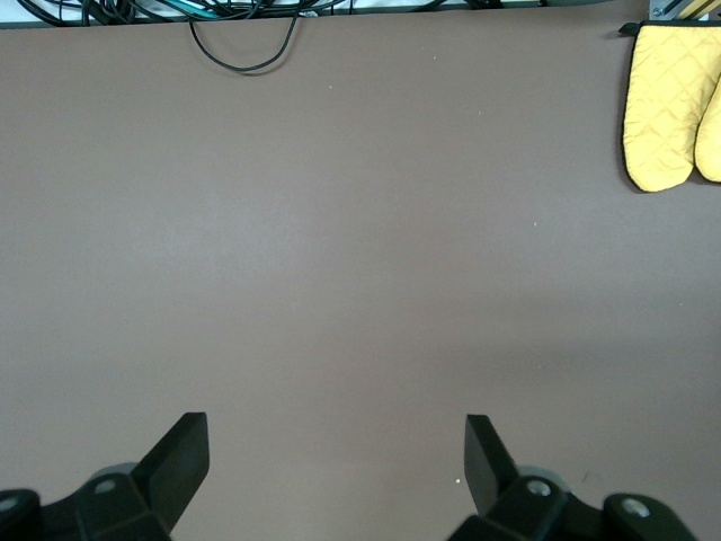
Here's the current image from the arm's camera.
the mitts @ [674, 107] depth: 0.606 meters
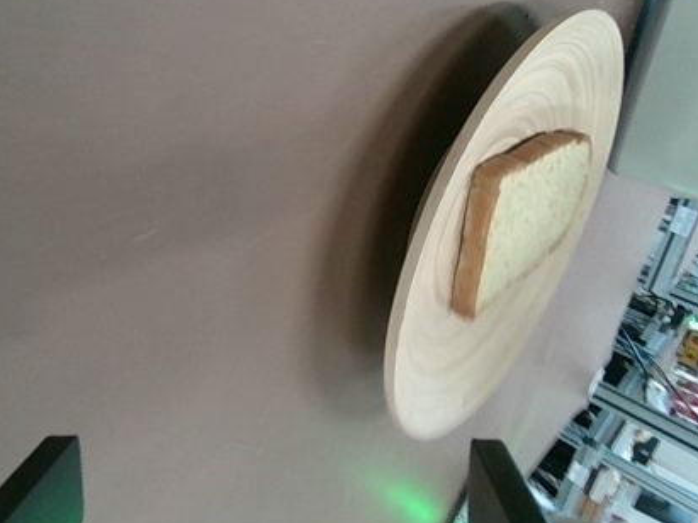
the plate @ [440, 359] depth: 0.454 meters
